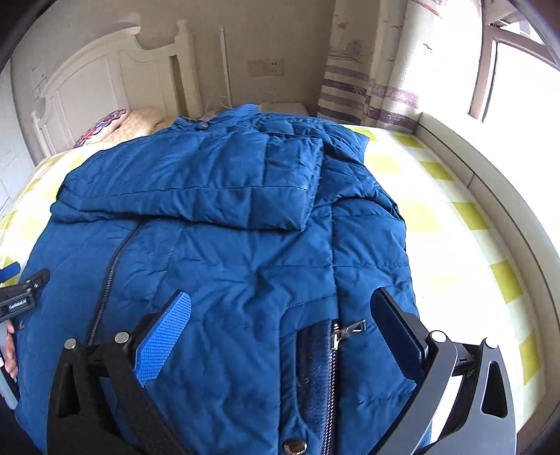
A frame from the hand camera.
The camera is separated from the spot at (369,200) by 19 centimetres.
The 3D distance between the spot at (369,200) and the spot at (114,203) comes to 27 centimetres.
The spot at (199,151) and the spot at (188,243) sit about 11 centimetres from each other.
Between the spot at (345,55) and the spot at (114,203), the one more in the foreground is the spot at (114,203).
Comparing the spot at (199,151) with the spot at (188,243), the nearer to the camera is the spot at (188,243).
From the viewpoint of this photo, the spot at (463,252) is 18 centimetres away.
